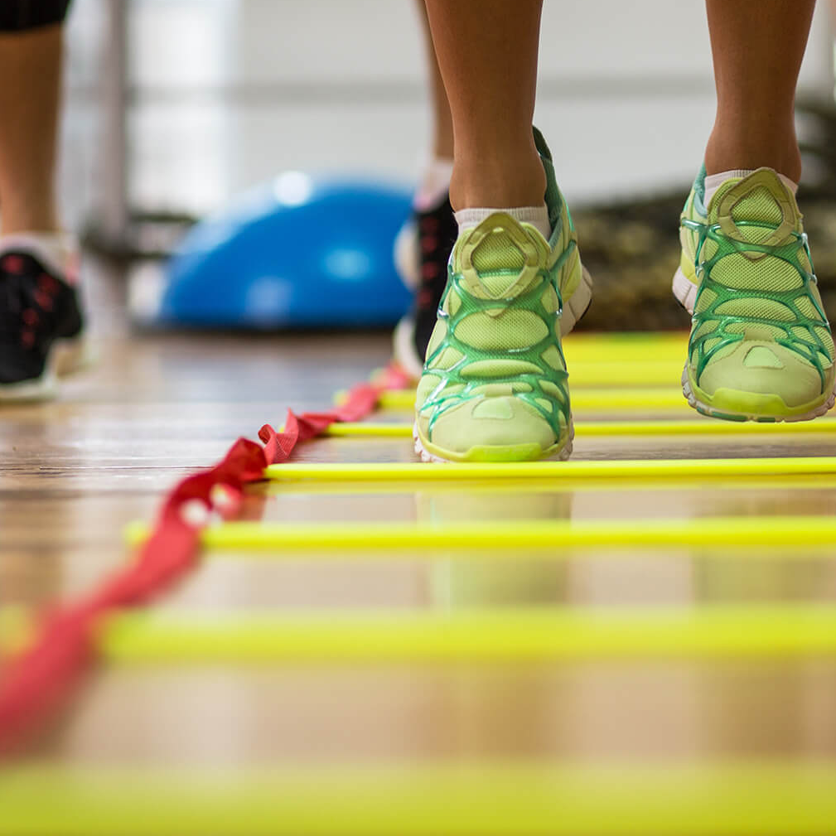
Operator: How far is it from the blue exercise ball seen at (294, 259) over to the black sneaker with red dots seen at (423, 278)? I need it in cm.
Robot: Around 105.5cm.
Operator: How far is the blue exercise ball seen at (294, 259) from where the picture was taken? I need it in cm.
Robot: Somewhere near 313.0cm.
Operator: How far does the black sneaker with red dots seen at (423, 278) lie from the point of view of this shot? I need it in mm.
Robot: I'd say 2110mm.
